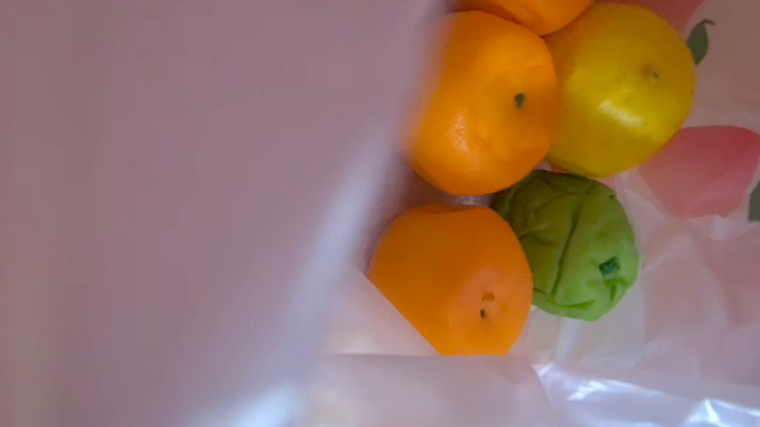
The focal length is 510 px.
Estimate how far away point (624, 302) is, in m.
0.250
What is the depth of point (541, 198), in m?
0.257
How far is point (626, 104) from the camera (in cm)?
22.3
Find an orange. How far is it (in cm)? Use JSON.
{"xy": [448, 263], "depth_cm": 22.2}
